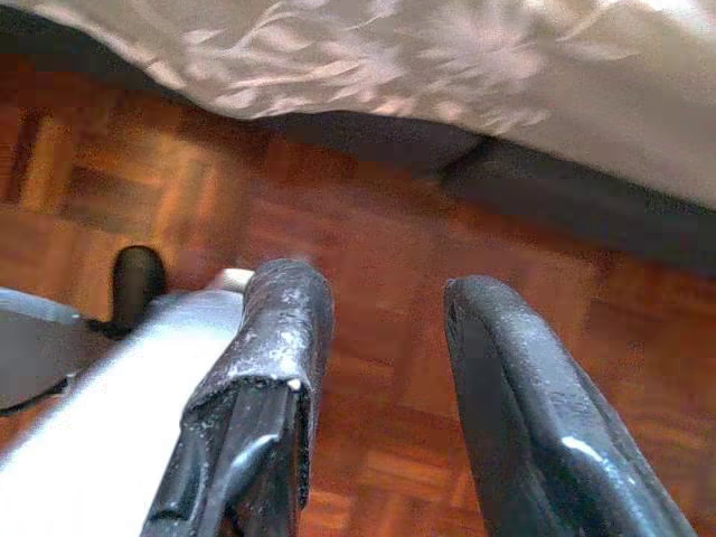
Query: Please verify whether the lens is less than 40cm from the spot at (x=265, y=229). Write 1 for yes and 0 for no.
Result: 0
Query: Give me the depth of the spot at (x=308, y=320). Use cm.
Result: Roughly 6.9cm from the viewpoint.
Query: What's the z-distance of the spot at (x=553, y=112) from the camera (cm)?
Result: The camera is 35.7cm from the spot at (x=553, y=112).
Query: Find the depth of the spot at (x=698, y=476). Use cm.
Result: Maybe 84.1cm.
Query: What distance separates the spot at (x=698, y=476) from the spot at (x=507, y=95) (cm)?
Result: Close to 90.6cm.
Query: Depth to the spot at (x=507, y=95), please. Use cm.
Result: Around 35.0cm.
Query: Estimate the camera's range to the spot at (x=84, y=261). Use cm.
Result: Depth: 63.1cm.
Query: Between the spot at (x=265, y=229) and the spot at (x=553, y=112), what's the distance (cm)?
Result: I'd say 42.1cm.
